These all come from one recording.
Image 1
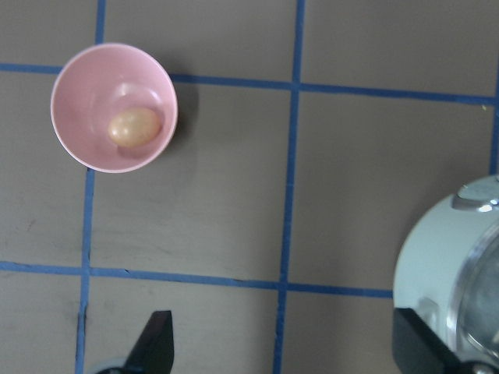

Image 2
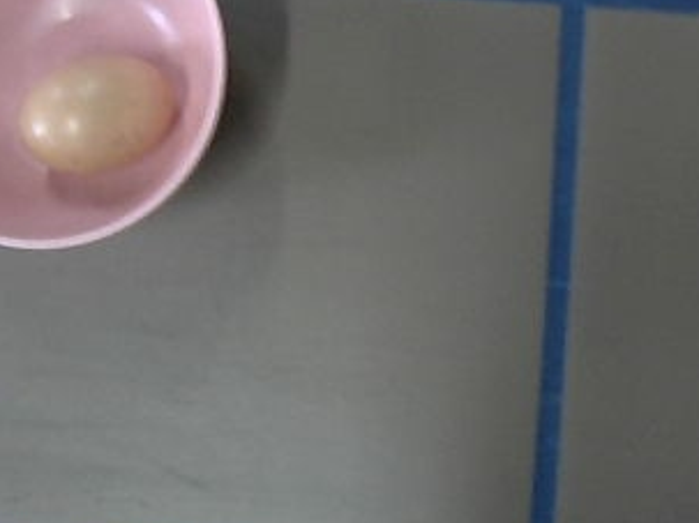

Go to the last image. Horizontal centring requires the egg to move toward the right.
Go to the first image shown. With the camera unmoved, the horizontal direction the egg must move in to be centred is right.
